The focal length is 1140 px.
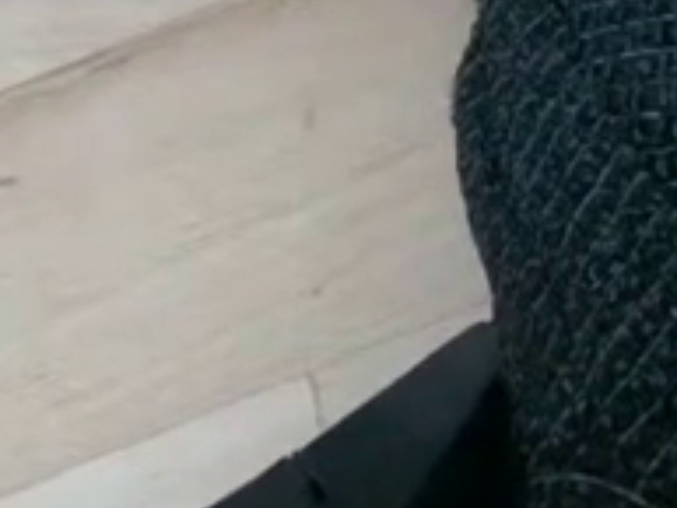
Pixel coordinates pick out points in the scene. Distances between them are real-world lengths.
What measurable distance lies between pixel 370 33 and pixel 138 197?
0.03 metres

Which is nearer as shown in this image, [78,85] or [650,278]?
[650,278]

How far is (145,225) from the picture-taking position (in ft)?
0.45

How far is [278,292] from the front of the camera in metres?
0.13

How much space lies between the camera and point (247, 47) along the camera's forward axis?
5.48 inches

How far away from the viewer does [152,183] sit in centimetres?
13.9

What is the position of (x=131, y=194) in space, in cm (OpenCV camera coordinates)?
(-2.3, -0.7, 14.0)

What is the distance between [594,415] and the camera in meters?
0.08

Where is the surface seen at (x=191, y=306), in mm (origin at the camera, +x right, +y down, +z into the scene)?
(-15, 5, 133)

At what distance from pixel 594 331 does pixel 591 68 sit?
0.02 metres

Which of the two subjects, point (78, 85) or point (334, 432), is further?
point (78, 85)

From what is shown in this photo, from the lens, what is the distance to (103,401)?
135 mm

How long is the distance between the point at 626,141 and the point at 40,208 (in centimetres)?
8.5

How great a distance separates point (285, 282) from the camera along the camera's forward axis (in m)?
0.13

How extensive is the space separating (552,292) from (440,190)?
4.7 centimetres

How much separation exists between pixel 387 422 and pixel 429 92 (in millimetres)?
55

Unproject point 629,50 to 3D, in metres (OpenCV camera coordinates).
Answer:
(0.021, -0.015, 0.079)

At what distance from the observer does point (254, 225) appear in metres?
0.13

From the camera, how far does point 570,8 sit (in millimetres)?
82

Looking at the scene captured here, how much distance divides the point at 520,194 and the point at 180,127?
2.58 inches
